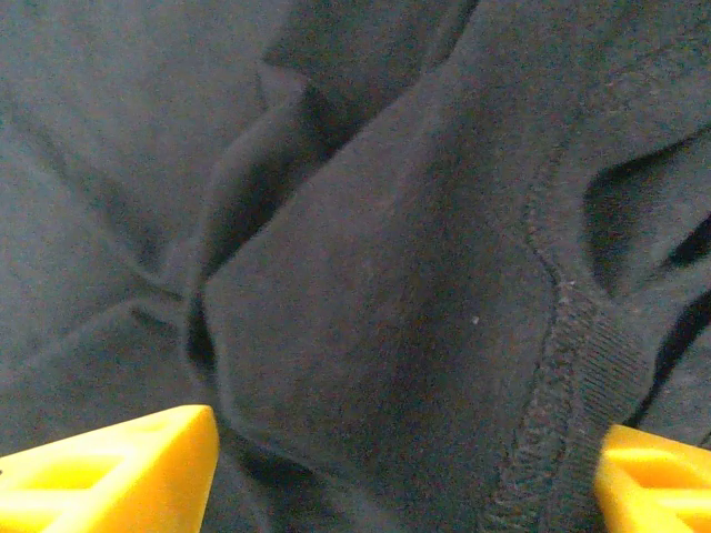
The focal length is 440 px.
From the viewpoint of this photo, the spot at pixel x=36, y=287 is 22 cm away.
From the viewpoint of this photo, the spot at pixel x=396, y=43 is 15 cm away.
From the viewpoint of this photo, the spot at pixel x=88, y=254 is 20 cm away.
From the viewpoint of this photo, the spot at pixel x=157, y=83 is 19 cm away.
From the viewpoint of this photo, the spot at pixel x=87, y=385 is 21 cm away.
